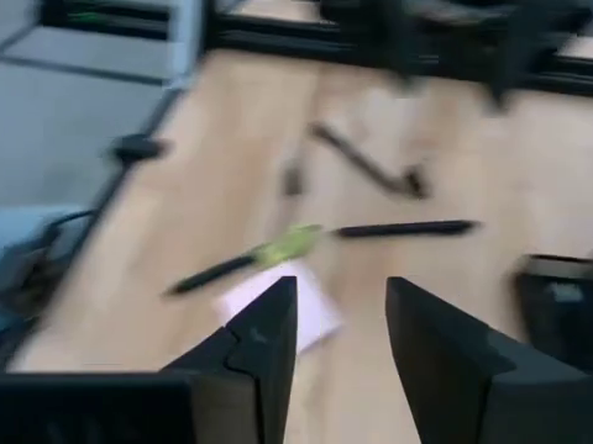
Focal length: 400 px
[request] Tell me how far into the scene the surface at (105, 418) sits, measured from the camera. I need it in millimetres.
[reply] About 36 millimeters
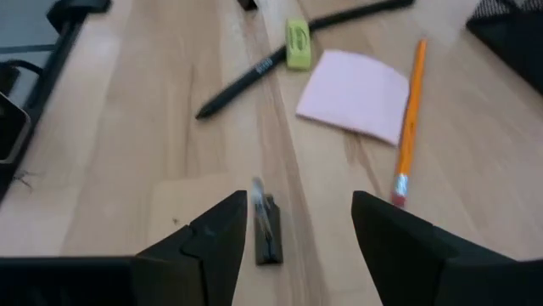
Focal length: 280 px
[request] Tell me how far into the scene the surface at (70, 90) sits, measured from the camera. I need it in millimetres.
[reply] About 222 millimeters
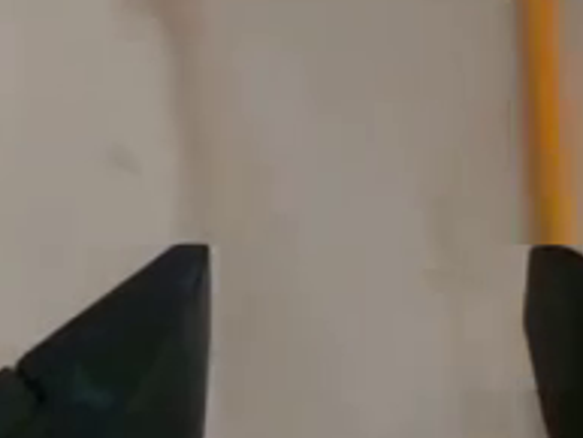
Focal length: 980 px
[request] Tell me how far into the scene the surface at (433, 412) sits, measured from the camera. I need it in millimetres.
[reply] About 179 millimeters
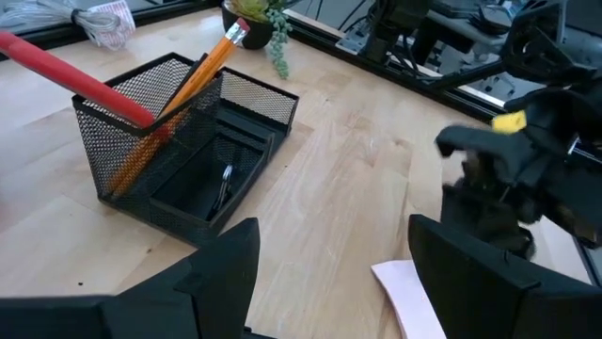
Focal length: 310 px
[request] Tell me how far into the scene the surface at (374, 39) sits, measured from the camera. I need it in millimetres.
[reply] About 608 millimeters
